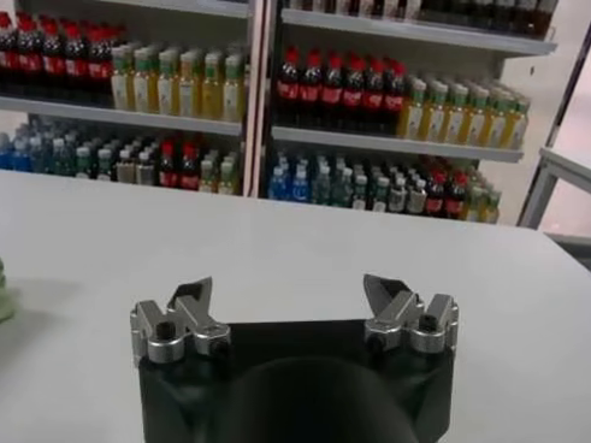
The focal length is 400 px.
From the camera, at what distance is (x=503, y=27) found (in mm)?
1280

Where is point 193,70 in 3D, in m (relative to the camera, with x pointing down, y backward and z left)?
(-0.490, -1.302, 0.332)

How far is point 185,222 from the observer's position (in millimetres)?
488

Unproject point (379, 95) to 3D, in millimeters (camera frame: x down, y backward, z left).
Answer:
(-415, -1320, -279)

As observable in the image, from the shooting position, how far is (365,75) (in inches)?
51.87

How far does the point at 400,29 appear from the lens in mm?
1239

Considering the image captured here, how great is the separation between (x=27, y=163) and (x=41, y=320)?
132.4cm

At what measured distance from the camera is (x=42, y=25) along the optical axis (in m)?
1.328

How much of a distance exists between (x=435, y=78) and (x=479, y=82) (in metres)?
0.188

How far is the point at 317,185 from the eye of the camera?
1.418 meters

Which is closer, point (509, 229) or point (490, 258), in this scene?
point (490, 258)

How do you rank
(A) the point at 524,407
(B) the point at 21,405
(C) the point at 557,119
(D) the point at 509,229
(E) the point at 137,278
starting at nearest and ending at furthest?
1. (B) the point at 21,405
2. (A) the point at 524,407
3. (E) the point at 137,278
4. (D) the point at 509,229
5. (C) the point at 557,119

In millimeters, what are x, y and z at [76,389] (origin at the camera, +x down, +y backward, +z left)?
(110, -260, 144)

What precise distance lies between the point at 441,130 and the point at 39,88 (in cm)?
134.9

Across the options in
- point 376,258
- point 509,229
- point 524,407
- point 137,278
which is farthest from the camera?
point 509,229

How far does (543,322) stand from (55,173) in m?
1.504

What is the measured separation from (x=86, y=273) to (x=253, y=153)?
939 millimetres

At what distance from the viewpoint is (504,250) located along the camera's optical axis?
52.1cm

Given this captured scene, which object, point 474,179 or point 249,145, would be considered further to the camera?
point 474,179

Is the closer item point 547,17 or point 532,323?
point 532,323

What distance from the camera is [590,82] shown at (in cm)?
186.9

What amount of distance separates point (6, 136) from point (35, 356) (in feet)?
4.833

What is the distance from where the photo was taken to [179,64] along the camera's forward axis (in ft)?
4.372
